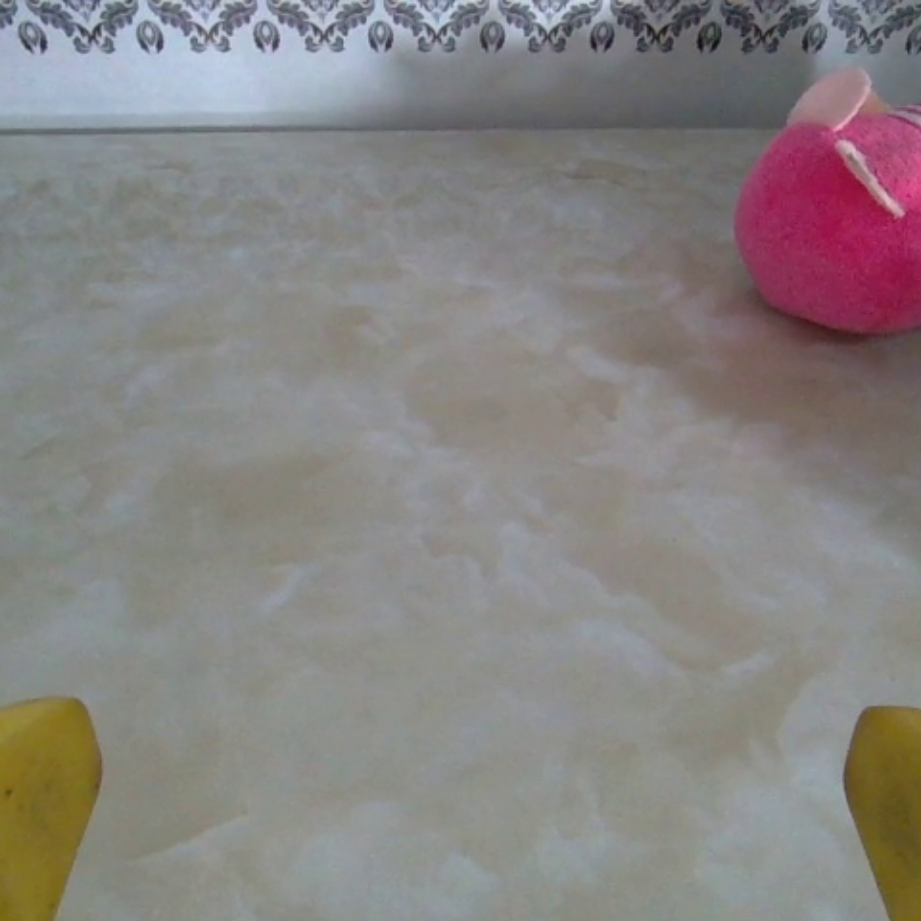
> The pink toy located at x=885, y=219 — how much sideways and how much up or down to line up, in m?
Go 0.129 metres to the right and 0.039 metres up.
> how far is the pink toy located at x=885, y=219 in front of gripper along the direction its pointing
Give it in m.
Looks like 0.175 metres.
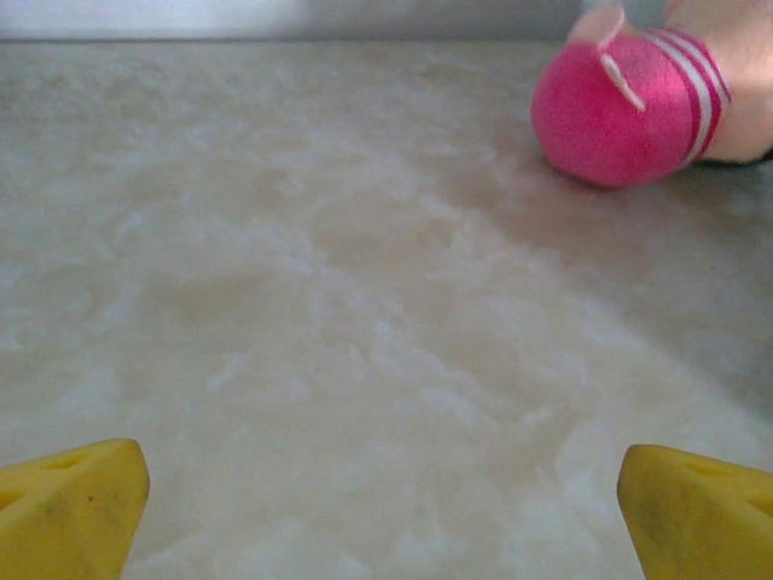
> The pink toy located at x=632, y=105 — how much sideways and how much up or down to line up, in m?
Go 0.114 metres to the right and 0.055 metres up.
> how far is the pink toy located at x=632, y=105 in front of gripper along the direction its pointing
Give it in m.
Looks like 0.164 metres.
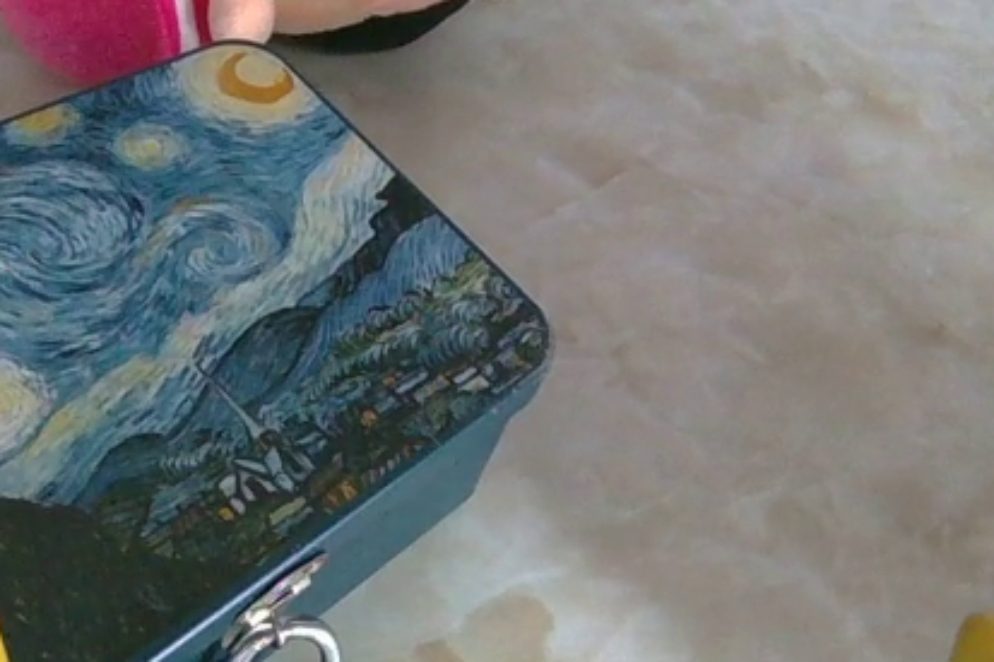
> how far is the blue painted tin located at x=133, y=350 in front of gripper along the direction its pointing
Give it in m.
Looks like 0.103 metres.
